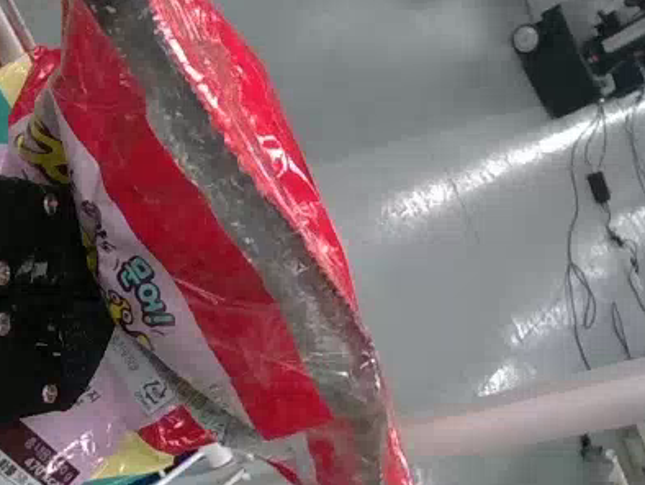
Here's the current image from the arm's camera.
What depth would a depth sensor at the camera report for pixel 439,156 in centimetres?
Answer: about 290 centimetres
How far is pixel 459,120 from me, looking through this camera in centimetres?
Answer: about 315 centimetres
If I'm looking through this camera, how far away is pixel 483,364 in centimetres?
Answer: about 256 centimetres
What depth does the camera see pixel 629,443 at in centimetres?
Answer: about 303 centimetres
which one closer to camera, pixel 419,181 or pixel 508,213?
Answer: pixel 419,181
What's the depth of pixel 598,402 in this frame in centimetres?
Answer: about 20 centimetres
